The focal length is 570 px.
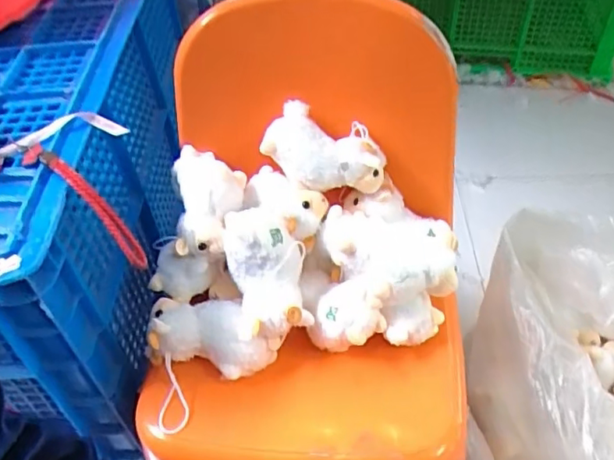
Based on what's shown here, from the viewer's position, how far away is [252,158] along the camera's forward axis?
88.0cm

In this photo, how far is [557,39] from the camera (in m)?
1.38

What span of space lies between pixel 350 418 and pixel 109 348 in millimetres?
258

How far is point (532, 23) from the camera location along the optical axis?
4.470 feet

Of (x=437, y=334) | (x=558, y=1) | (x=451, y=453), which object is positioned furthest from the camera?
(x=558, y=1)

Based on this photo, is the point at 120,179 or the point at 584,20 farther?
the point at 584,20

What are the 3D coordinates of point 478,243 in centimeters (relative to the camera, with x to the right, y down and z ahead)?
(37.6, 3.0, 123.0)

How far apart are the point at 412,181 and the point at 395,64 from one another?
0.22m

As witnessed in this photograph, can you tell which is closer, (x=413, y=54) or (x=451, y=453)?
(x=451, y=453)

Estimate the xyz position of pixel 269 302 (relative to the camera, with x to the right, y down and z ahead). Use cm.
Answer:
(-3.8, 7.5, 58.4)

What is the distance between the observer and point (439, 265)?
1.817 ft

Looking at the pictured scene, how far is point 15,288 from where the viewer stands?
432 millimetres

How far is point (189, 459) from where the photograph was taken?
529 millimetres

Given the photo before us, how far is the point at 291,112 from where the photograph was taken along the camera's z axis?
23.20 inches

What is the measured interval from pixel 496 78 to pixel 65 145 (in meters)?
1.25

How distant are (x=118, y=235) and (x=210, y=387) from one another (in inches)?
7.46

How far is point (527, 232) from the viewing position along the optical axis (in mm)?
822

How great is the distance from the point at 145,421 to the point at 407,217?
0.35 metres

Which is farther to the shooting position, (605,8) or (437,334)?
(605,8)

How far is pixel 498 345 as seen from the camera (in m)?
0.78

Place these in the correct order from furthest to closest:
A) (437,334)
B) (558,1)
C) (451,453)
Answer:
1. (558,1)
2. (437,334)
3. (451,453)

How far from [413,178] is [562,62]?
863 mm

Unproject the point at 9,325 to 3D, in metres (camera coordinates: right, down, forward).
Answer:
(-0.243, 0.078, 0.474)
